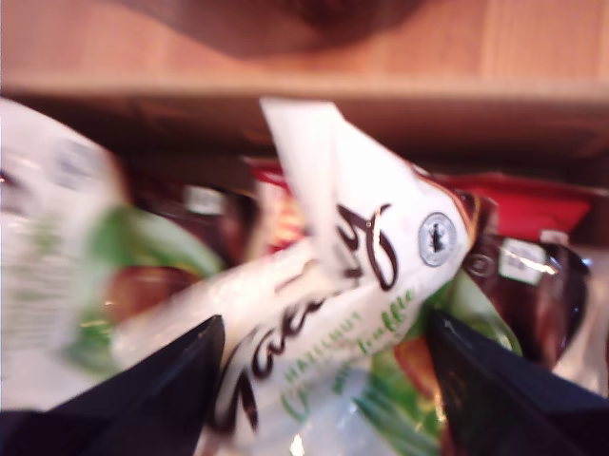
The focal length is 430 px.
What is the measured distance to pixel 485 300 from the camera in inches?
4.65

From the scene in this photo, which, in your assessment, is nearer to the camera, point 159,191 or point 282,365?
point 282,365

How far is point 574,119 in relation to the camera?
131 millimetres

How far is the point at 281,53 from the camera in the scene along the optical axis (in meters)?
0.207

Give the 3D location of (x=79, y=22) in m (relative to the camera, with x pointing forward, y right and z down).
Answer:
(0.227, -0.122, -0.111)

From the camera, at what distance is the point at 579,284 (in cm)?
12.3

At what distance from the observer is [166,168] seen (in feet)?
0.670

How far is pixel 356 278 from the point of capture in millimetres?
110

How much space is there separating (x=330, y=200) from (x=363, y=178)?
10mm

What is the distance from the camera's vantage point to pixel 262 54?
0.208 m

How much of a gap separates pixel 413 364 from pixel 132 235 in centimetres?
9.7

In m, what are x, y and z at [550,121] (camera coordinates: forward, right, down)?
(0.134, 0.074, -0.035)

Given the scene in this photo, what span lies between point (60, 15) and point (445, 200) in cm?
23.3

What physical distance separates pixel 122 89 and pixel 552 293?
0.143 metres

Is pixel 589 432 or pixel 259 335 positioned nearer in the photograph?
pixel 589 432

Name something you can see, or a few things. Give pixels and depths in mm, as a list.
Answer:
- cream-and-green bag [334,313]: 112 mm

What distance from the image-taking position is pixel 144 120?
16.1cm

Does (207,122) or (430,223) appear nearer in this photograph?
(430,223)
